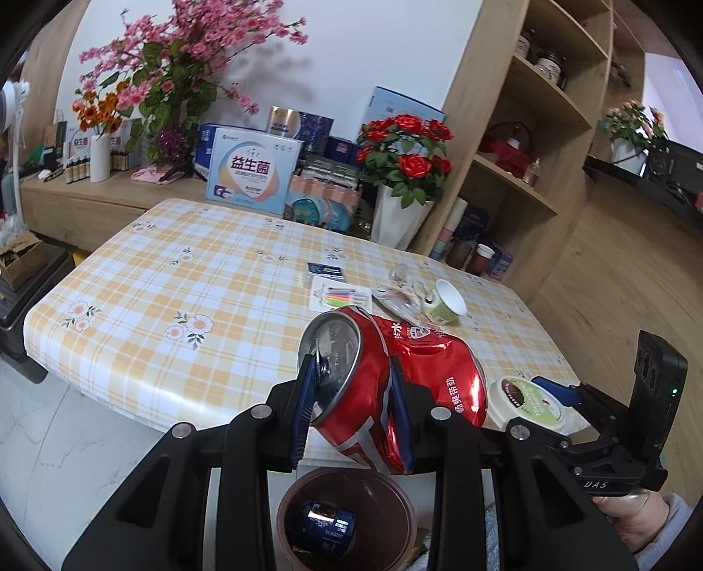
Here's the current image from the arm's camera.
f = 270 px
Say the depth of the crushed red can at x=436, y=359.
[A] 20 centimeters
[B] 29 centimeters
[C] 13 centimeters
C
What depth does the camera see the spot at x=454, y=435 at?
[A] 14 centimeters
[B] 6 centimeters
B
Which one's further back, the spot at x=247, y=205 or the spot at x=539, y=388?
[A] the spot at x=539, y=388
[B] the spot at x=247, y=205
B
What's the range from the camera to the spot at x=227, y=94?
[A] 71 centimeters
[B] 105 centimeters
A
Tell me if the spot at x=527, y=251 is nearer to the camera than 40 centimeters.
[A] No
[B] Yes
A
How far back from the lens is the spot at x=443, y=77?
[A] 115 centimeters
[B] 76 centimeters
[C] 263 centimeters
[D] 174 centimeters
B
